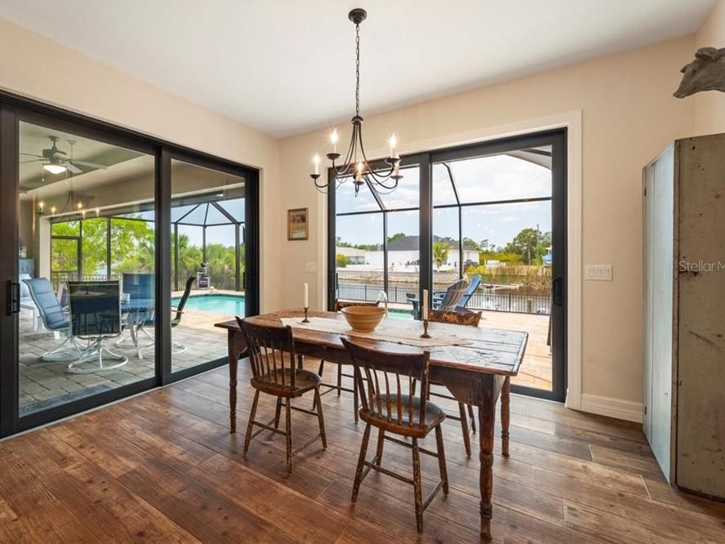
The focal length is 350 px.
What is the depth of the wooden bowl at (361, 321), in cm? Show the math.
Edges: (342, 312), (385, 312)
Actual size ~ 28.5 cm
Apparent size = 385 - 342 = 43 px
Distance from the camera = focal length * actual size / apparent size = 350 * 28.5 / 43 = 232.0 cm
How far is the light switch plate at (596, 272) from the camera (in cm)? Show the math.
Edges: (583, 272), (613, 272)
Actual size ~ 23.4 cm
Apparent size = 613 - 583 = 30 px
Distance from the camera = focal length * actual size / apparent size = 350 * 23.4 / 30 = 273.0 cm
